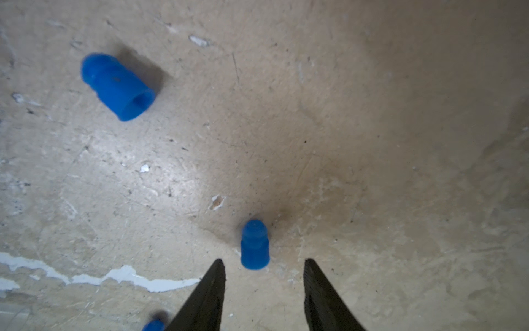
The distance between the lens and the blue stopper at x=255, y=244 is 4 in.
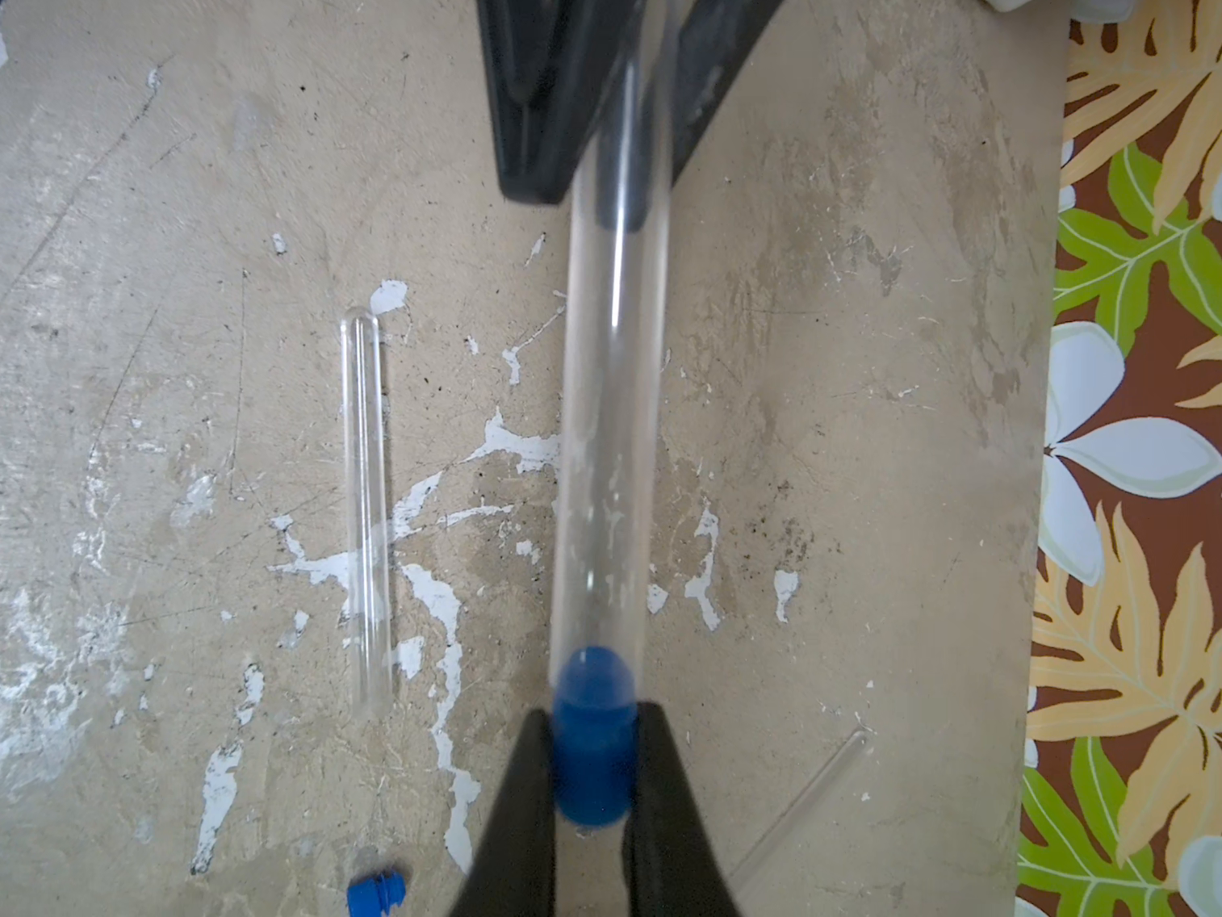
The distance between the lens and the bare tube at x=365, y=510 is 9 in.
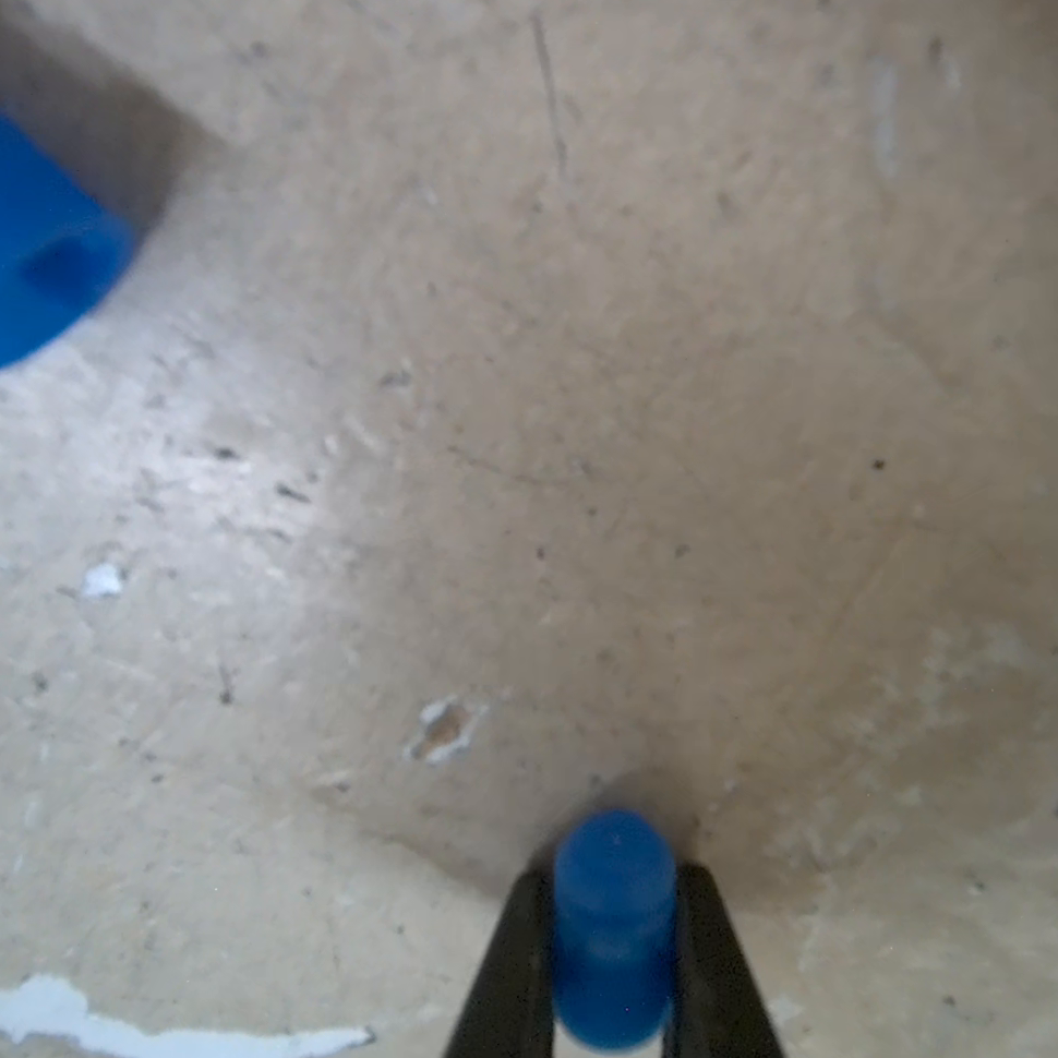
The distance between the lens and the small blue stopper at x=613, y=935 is 3 in.
